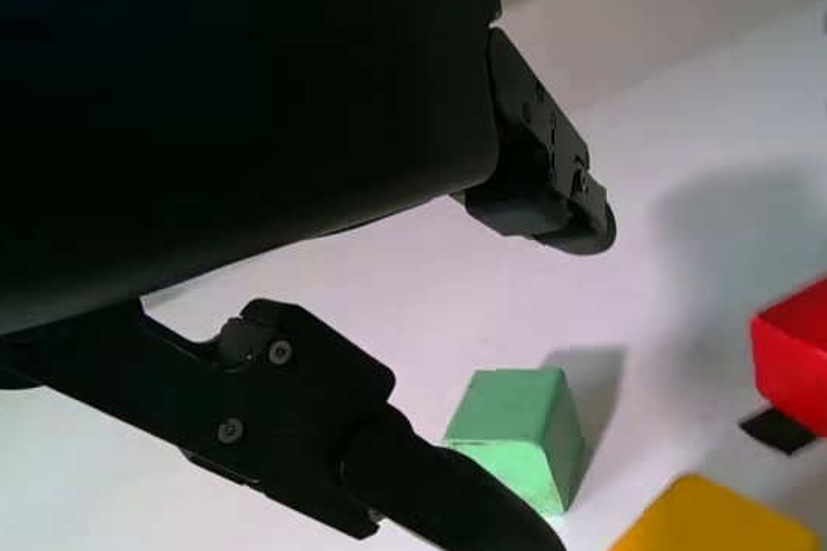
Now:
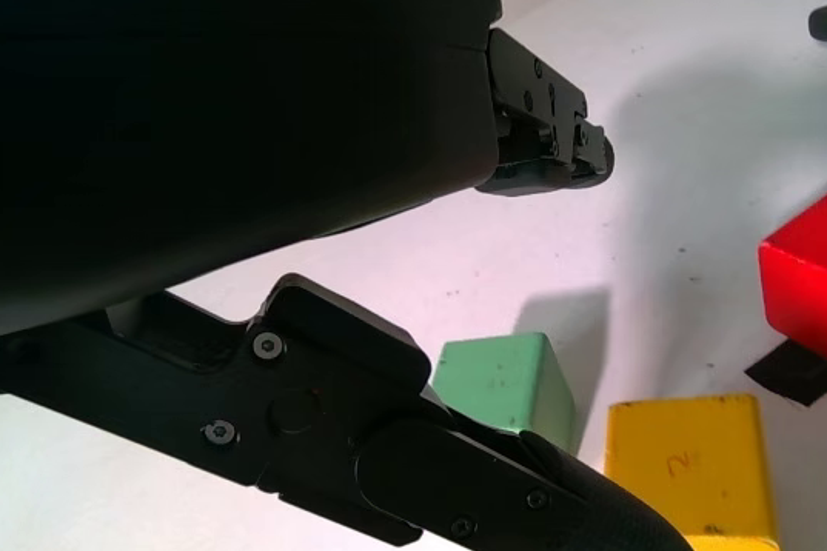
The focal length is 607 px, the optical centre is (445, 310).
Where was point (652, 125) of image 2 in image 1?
[682, 215]
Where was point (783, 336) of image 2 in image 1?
[766, 399]
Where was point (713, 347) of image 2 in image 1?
[710, 404]
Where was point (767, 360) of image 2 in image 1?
[755, 418]
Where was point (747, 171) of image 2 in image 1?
[760, 263]
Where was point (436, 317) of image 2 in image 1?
[472, 356]
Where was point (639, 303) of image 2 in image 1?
[651, 362]
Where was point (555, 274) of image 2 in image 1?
[581, 331]
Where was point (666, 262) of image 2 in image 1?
[679, 331]
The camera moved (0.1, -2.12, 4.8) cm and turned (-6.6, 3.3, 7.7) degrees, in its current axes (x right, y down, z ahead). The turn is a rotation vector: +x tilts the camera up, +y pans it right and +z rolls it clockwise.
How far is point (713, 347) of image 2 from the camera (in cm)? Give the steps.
Match in image 1: (710, 404)
Lens distortion: small
With the camera's turn undone = (710, 404) rotated by (6.6, -3.3, -7.7) degrees = (673, 299)
Parallax in y = 299 − 347 = -48 px
Pixels from centre = 299 − 310 = -11 px
Depth = (focal length × move down − pixels from centre × move ahead) ÷ parallax = (607 × (-2.12) − (-11) × 4.8) ÷ (-48) = (-1286.84 − (-52.8)) ÷ (-48) = -1234.04 ÷ (-48) = 25.7 cm
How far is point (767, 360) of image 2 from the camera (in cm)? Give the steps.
Match in image 1: (755, 418)
Lens distortion: small
With the camera's turn undone = (755, 418) rotated by (6.6, -3.3, -7.7) degrees = (716, 307)
Parallax in y = 307 − 360 = -53 px
Pixels from centre = 307 − 310 = -3 px
Depth = (focal length × move down − pixels from centre × move ahead) ÷ parallax = (607 × (-2.12) − (-3) × 4.8) ÷ (-53) = (-1286.84 − (-14.4)) ÷ (-53) = -1272.44 ÷ (-53) = 24.0 cm
